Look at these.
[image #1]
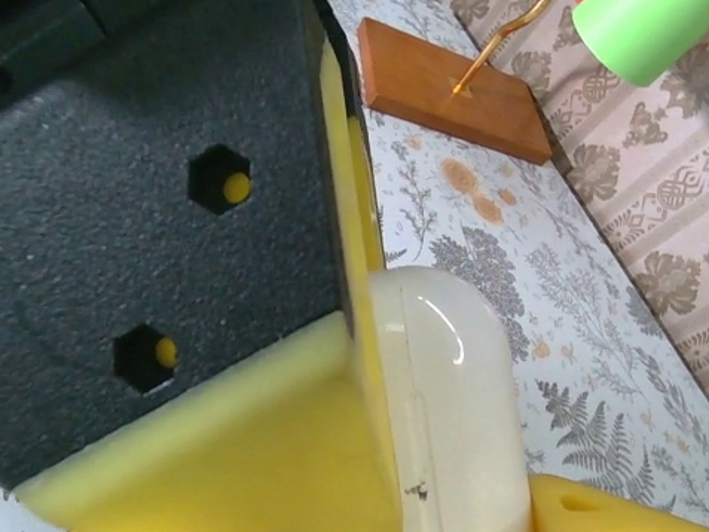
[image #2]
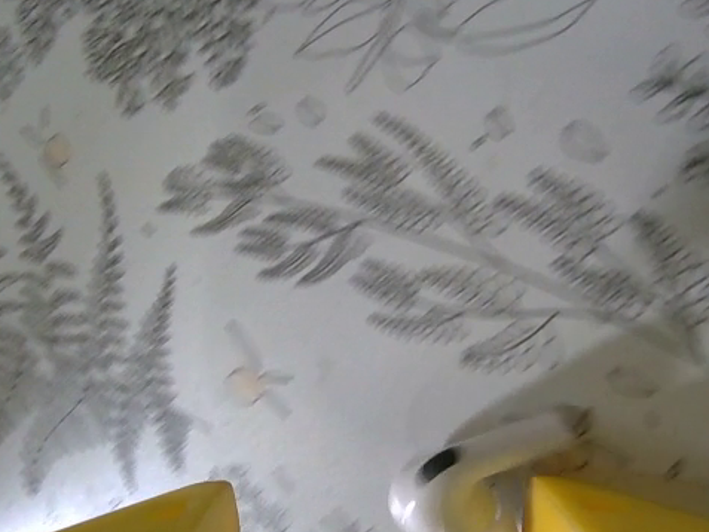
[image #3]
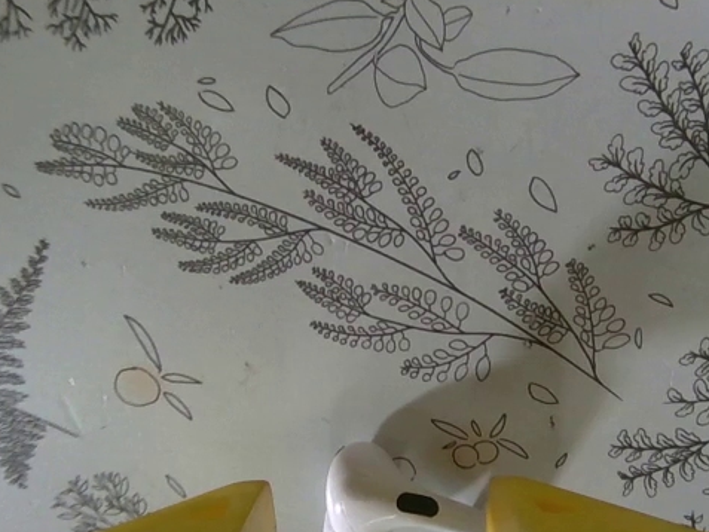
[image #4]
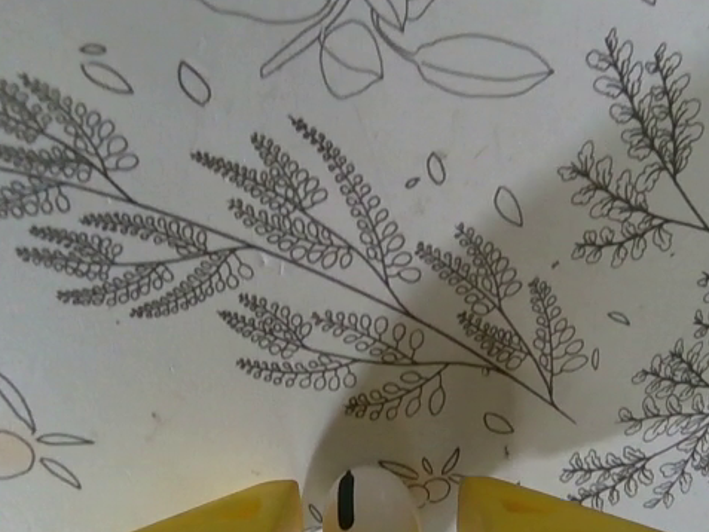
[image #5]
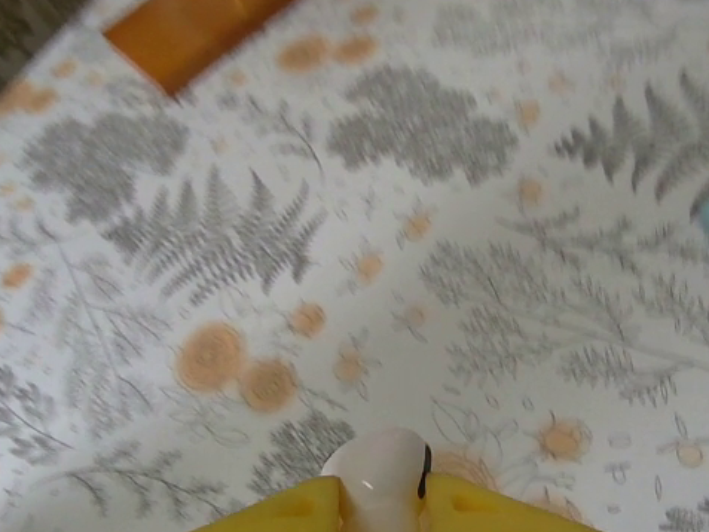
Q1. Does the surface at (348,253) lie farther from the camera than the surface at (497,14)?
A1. no

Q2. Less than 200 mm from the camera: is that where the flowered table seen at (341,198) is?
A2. no

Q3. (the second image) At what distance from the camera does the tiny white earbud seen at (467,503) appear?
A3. The camera is separated from the tiny white earbud seen at (467,503) by 94 mm.

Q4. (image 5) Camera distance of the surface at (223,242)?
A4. Along the camera's viewing axis, the surface at (223,242) is 356 mm out.

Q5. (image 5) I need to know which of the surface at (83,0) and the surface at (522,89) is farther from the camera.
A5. Of the surface at (83,0) and the surface at (522,89), the one farther from the camera is the surface at (83,0).

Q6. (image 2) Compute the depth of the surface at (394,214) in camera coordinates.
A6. The image puts the surface at (394,214) at a depth of 101 mm.

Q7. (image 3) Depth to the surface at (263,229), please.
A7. The surface at (263,229) appears at a camera distance of 103 mm.

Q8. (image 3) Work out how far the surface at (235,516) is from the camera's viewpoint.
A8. Judging by eye, the surface at (235,516) is 77 mm from the camera.

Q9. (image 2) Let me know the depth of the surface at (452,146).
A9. In camera coordinates, the surface at (452,146) has a depth of 95 mm.

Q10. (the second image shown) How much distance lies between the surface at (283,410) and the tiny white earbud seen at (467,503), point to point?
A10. The straight-line distance between the surface at (283,410) and the tiny white earbud seen at (467,503) is 43 mm.

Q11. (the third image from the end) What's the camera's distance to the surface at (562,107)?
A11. Seen from the camera, the surface at (562,107) lies at a depth of 97 mm.

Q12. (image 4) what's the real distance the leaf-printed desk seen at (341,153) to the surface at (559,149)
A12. Between the leaf-printed desk seen at (341,153) and the surface at (559,149), the distance is 33 mm.

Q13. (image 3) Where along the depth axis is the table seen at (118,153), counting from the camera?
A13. The image puts the table seen at (118,153) at a depth of 101 mm.

